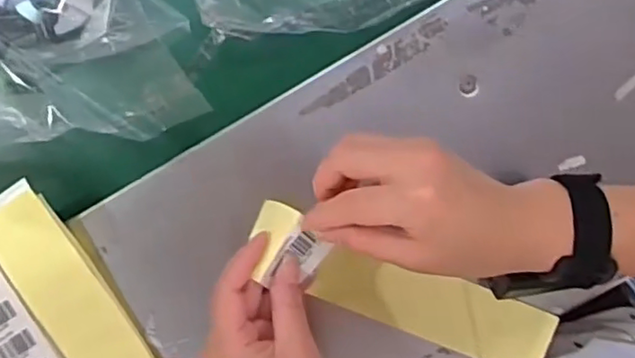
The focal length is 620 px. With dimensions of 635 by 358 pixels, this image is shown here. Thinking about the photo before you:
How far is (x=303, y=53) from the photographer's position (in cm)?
48.7

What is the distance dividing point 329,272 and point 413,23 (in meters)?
0.192

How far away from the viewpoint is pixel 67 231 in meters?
0.442

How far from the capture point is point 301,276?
40.2 cm

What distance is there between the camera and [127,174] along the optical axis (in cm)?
46.7

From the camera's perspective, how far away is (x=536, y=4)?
0.454 metres

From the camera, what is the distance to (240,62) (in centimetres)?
48.2

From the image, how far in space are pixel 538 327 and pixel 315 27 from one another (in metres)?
0.272

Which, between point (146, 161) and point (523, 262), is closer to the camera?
point (523, 262)

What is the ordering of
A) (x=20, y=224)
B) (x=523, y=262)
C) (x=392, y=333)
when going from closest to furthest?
(x=523, y=262) → (x=20, y=224) → (x=392, y=333)

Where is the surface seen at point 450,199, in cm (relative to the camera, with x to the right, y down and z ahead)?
(7.3, 1.1, 34.4)

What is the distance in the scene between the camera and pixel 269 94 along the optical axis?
47.9 centimetres

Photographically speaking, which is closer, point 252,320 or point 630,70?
point 252,320

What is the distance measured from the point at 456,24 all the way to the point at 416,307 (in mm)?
208

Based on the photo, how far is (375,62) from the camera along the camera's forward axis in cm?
45.4

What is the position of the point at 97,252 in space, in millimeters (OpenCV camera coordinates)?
(-164, 55, 453)

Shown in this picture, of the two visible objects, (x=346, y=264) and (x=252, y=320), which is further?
(x=346, y=264)

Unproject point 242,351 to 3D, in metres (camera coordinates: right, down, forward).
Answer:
(-0.044, 0.101, 0.363)

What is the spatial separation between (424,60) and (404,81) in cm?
2.1

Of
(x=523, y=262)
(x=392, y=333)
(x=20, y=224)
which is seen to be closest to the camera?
(x=523, y=262)

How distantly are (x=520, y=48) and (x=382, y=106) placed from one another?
0.365ft

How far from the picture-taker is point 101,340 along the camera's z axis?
444mm

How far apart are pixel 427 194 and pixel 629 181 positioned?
0.666 ft
